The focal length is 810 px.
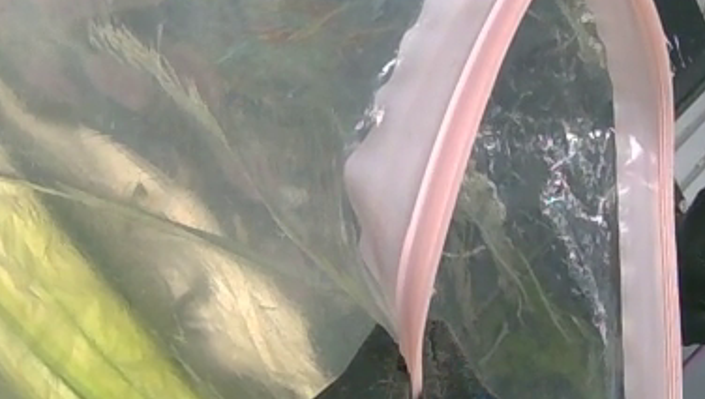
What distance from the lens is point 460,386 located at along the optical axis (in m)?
0.103

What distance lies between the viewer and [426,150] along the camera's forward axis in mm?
122

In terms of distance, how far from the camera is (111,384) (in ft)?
0.974

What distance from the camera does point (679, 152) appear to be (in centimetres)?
61.2

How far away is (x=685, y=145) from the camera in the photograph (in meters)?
0.614

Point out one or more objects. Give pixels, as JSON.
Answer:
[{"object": "pink zipper strip", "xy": [475, 96]}]

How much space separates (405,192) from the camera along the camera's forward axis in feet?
0.397

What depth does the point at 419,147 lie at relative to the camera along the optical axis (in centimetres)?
12.2
